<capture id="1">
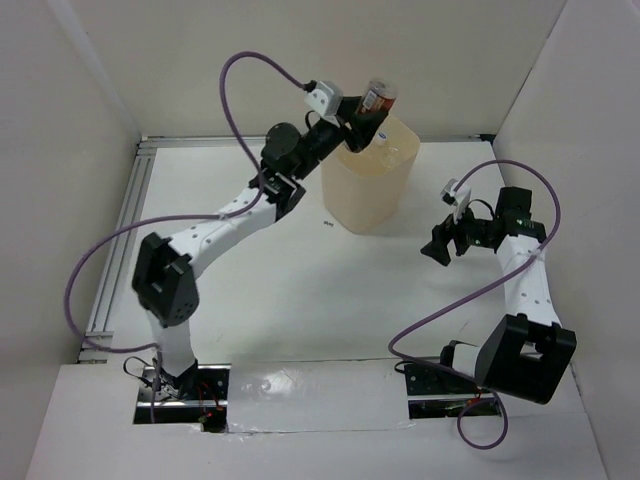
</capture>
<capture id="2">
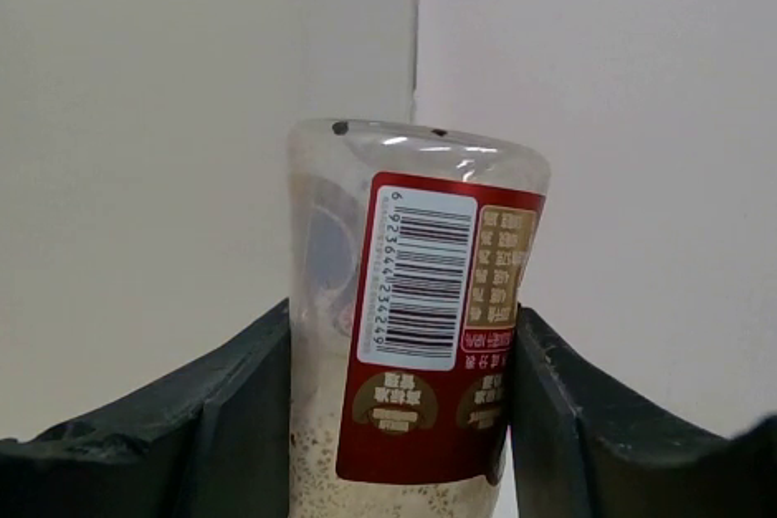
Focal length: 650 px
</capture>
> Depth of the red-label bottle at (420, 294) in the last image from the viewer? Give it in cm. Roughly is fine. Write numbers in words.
eleven centimetres
